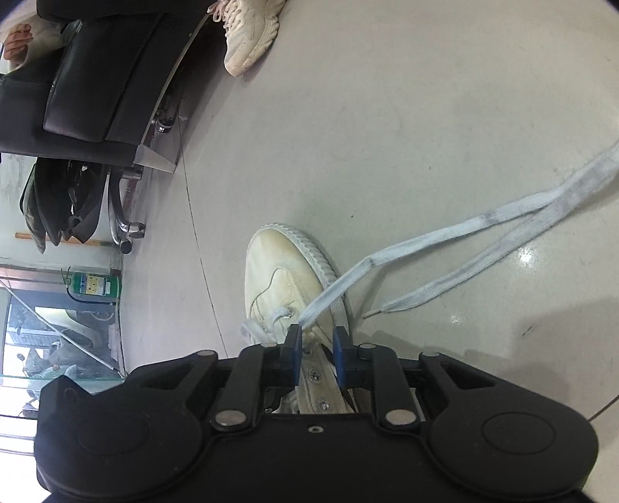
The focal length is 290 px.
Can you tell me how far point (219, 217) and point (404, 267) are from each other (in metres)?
0.31

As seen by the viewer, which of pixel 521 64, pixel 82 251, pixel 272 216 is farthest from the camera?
pixel 82 251

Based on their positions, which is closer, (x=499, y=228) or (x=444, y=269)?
(x=499, y=228)

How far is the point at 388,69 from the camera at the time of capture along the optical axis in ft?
0.65

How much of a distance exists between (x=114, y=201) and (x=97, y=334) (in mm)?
1214

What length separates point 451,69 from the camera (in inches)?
6.15

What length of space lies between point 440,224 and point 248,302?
168mm

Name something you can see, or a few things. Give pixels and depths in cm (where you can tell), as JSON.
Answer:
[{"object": "lace", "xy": [445, 236]}, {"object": "shoe", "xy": [286, 279], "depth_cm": 20.9}, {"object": "black chair", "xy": [97, 77]}]

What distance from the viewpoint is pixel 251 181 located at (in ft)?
1.13

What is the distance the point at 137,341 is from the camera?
0.91 meters

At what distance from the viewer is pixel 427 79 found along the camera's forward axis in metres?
0.17

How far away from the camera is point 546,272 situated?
115 mm

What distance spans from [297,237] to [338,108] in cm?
13.2

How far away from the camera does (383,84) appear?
7.97 inches

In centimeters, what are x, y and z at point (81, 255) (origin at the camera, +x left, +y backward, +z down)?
(147.0, -135.8, -7.3)

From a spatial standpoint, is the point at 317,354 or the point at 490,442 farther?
the point at 317,354

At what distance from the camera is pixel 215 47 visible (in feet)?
2.00

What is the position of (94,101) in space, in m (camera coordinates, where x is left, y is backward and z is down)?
(0.455, -0.384, -0.340)
